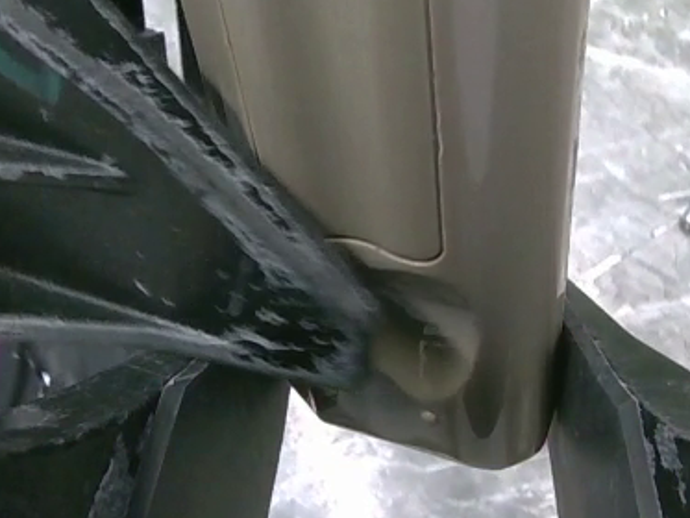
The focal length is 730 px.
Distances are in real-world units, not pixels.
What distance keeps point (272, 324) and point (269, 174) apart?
20 mm

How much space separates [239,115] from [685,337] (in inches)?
11.42

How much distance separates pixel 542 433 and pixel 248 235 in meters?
0.063

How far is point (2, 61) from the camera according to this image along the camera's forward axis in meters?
0.092

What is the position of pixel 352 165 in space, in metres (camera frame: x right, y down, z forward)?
(0.001, -0.011, 0.087)

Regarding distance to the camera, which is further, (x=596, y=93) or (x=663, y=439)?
(x=596, y=93)

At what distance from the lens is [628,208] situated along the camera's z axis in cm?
34.7

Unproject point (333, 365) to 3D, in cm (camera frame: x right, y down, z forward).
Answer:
(-0.1, 1.4, 10.1)

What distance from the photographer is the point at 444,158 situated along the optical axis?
0.082 meters

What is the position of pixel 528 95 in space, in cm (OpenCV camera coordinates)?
(2.0, -1.8, 7.7)

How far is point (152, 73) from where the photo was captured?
8.9cm

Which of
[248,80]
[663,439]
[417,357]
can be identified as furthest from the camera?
[417,357]

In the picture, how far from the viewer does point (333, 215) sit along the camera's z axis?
0.095 metres

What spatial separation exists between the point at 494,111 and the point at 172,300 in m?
0.050

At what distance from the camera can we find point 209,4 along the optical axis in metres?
0.081

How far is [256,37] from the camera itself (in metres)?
0.081

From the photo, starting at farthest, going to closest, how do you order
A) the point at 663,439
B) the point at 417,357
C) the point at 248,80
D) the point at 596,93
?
1. the point at 596,93
2. the point at 417,357
3. the point at 248,80
4. the point at 663,439

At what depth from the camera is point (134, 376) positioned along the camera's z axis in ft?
0.315

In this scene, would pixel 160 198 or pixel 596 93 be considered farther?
pixel 596 93

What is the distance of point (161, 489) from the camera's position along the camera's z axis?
8.5 cm

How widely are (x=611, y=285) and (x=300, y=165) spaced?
28.0 centimetres

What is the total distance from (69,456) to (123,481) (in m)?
0.010

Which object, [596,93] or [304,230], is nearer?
[304,230]
